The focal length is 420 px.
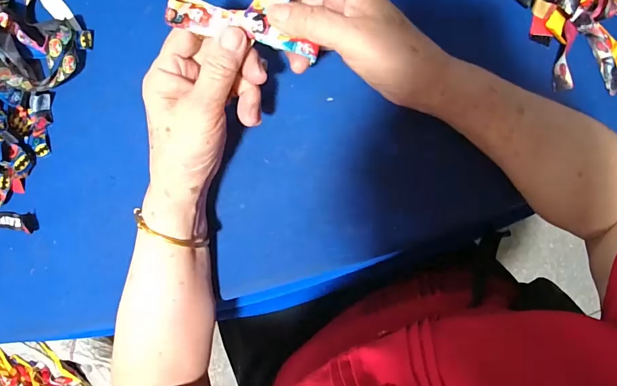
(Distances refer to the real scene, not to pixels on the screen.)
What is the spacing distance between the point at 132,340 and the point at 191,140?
7.24 inches

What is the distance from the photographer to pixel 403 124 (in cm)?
32.7

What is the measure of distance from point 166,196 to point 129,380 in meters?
0.177

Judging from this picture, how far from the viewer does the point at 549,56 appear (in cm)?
31.7

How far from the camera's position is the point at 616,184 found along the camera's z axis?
26.1 cm

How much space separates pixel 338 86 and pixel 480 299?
249mm

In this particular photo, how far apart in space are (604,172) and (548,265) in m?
0.919

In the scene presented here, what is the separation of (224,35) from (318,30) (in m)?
0.065

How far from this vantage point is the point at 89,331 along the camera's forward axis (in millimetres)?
402

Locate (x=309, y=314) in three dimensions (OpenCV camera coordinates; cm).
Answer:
(0.4, 13.5, 45.1)

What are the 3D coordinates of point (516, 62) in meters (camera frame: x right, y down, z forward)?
(0.190, -0.113, 0.326)

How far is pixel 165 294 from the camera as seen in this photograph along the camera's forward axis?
12.50 inches

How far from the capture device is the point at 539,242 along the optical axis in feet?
3.373

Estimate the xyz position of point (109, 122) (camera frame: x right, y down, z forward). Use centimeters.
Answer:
(-19.4, -7.0, 37.1)

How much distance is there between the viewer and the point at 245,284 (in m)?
0.377

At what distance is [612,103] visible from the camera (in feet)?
1.019

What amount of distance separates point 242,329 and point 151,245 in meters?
0.211

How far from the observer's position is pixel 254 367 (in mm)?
470
